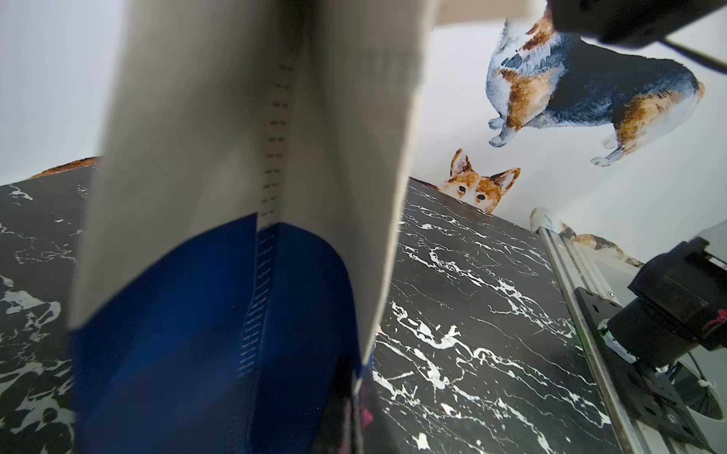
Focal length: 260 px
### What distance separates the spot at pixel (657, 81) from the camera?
Close to 457 mm.

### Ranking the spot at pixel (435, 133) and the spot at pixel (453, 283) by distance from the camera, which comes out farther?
The spot at pixel (435, 133) is farther.

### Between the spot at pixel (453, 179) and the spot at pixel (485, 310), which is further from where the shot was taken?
It would be the spot at pixel (453, 179).

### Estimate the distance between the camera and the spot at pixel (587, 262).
Looks like 551 mm.

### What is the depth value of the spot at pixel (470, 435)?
227 mm or so.

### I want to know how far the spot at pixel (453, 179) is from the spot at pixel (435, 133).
~116 mm

